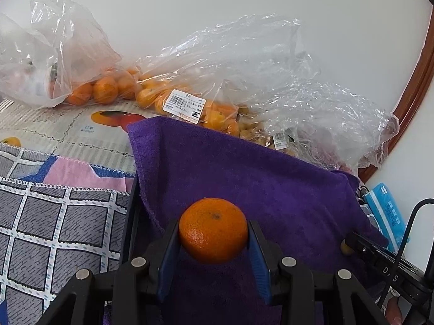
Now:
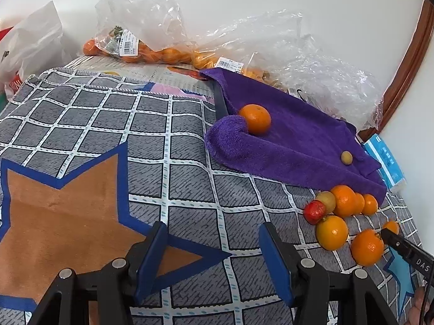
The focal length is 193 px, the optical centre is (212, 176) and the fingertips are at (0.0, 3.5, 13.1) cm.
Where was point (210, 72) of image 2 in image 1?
[137, 132]
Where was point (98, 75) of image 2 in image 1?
out of view
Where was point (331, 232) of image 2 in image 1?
out of view
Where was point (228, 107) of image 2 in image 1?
[146, 225]
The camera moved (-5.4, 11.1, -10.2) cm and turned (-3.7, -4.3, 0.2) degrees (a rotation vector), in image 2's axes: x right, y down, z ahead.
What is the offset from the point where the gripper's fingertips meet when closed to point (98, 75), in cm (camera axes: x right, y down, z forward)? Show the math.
In image 1: out of view, so can't triangulate
Depth by eye ~ 21.6 cm
Right of the camera ~ -16.7 cm
Down from the camera ~ -14.7 cm
Offset = (right, down, depth) - fingertips = (-16.7, -14.7, 21.6) - (0.0, 3.5, 13.1) = (-16.7, -18.2, 8.5) cm
If I closed now, would that point be between the fingertips? no
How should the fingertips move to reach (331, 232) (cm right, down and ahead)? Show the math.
In image 1: out of view, so can't triangulate
Depth by eye ~ 14.6 cm
Right of the camera ~ 10.8 cm
Down from the camera ~ 5.1 cm
Offset = (right, down, depth) - fingertips = (10.8, 5.1, 14.6) - (0.0, 3.5, 13.1) = (10.8, 1.6, 1.5) cm
If I closed now, would that point be between the fingertips? no
